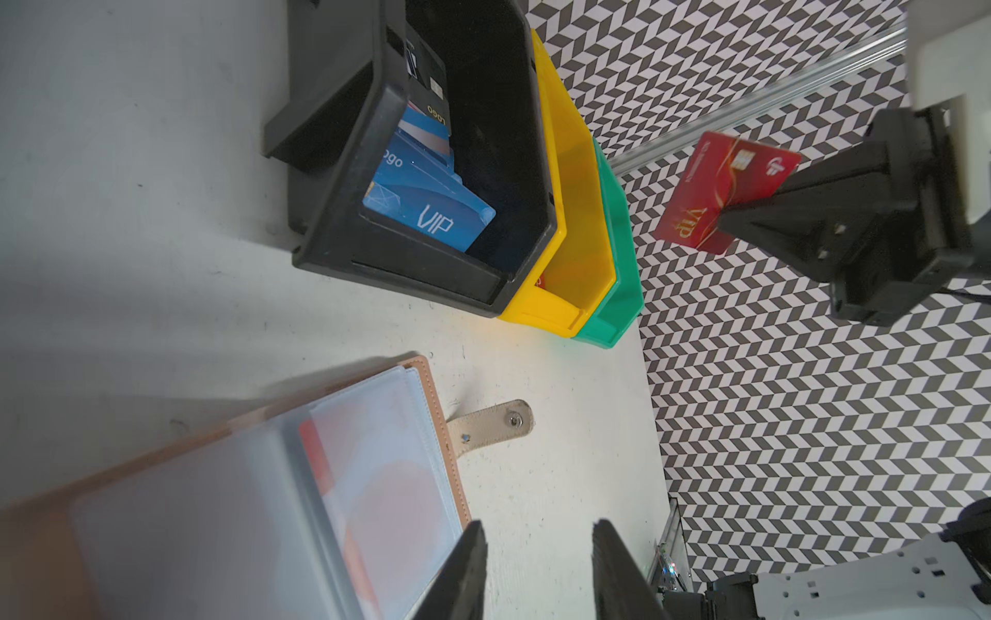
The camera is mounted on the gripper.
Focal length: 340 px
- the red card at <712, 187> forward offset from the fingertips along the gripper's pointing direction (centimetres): 17
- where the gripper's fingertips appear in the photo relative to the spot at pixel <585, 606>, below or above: above
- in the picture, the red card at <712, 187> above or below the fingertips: above
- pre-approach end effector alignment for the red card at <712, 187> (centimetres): right by 12 and up by 7
